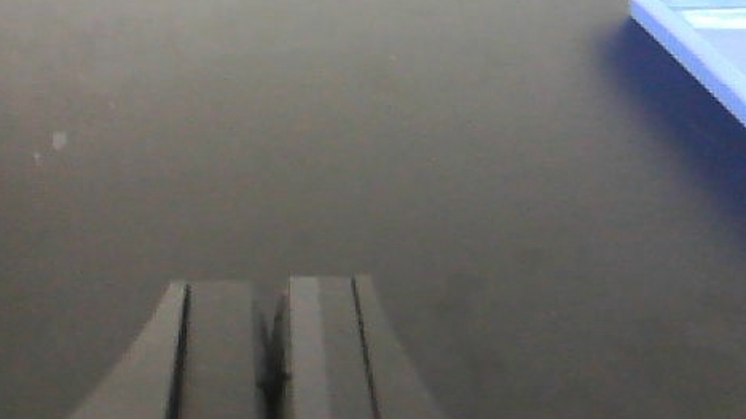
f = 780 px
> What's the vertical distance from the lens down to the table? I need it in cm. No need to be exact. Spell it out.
twenty-two centimetres
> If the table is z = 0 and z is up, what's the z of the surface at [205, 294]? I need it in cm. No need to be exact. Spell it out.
fourteen centimetres
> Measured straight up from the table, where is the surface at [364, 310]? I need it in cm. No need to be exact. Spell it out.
fifteen centimetres
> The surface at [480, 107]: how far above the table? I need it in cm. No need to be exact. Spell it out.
zero centimetres
